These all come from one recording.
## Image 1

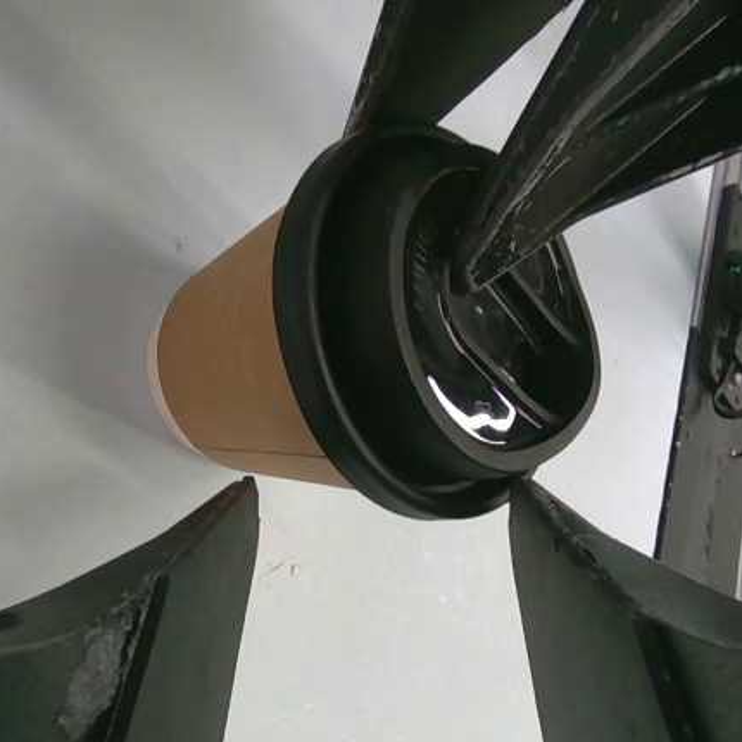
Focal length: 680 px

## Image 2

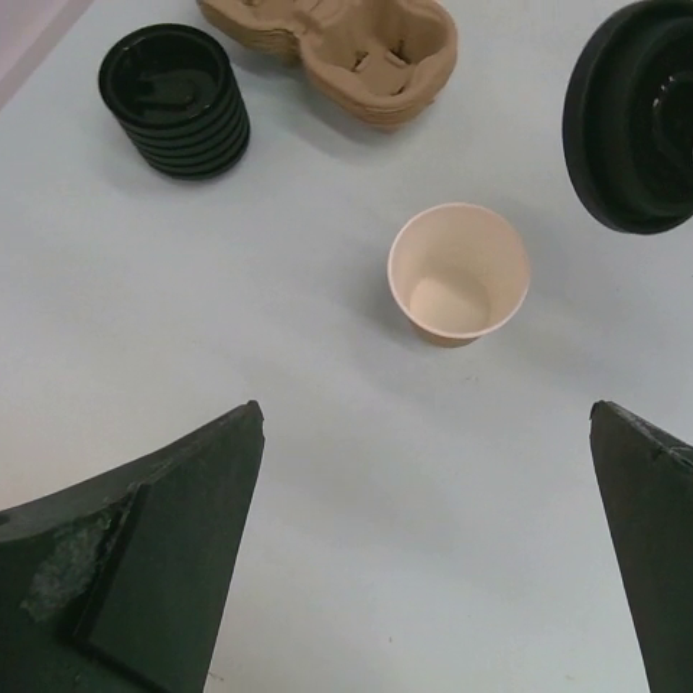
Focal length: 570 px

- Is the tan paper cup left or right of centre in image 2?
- Right
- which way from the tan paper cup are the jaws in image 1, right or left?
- Right
